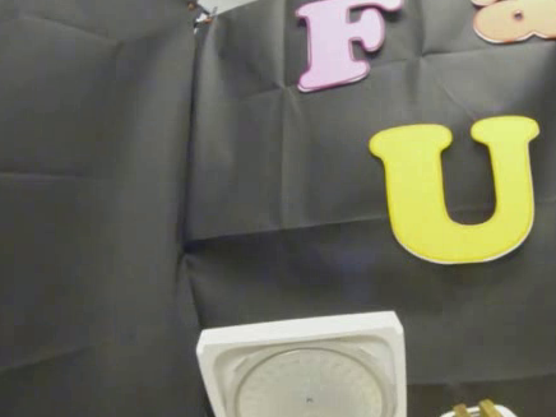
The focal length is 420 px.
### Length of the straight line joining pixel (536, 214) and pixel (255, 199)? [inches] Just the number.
25.5

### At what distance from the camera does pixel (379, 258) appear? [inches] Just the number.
32.8

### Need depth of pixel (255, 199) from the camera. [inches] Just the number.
40.0

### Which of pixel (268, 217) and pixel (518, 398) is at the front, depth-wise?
pixel (518, 398)

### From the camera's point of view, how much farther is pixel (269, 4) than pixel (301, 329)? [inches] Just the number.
27.1

